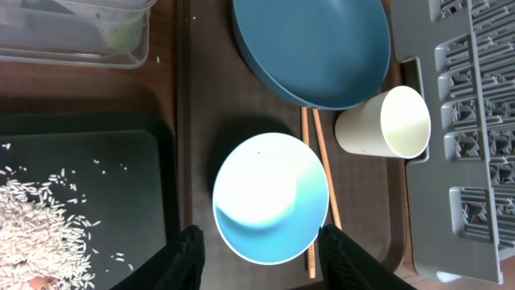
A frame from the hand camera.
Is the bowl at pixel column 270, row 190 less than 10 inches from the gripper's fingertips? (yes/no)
yes
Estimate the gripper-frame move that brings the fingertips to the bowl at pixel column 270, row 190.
0.5 inches to the right / 3.9 inches down / 6.6 inches forward
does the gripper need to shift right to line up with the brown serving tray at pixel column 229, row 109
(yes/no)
no
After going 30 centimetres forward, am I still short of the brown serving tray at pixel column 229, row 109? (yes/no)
no
